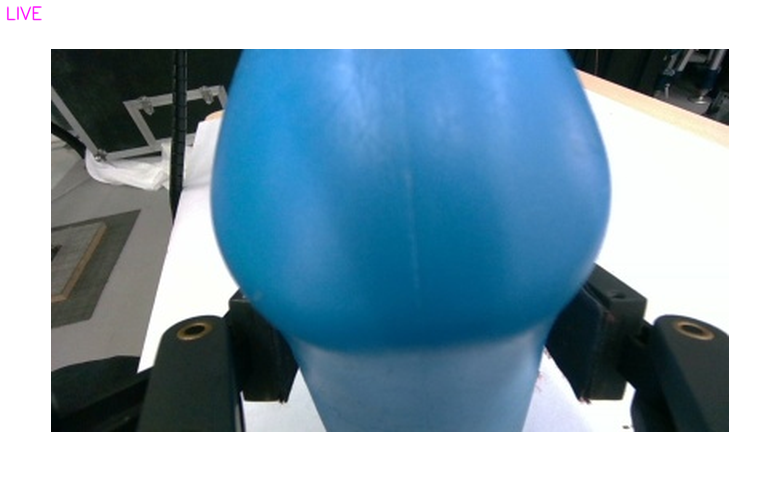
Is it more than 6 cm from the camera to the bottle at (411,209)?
No.
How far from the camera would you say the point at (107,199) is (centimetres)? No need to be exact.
Somewhere near 159 cm.
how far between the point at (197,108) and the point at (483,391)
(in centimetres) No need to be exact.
Roughly 202 cm.
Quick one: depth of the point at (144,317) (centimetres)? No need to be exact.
Close to 107 cm.
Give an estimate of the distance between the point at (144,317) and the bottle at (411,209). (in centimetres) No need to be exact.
The distance is about 130 cm.
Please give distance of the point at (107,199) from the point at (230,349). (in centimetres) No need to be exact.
It's about 200 cm.
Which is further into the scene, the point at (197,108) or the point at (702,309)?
The point at (197,108), it's more distant.
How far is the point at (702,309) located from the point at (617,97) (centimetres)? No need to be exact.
They're about 36 cm apart.
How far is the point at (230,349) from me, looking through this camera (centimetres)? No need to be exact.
7 cm.
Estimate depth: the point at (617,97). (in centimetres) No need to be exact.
Depth: 45 cm.
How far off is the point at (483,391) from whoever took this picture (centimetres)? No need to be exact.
I'd say 6 cm.
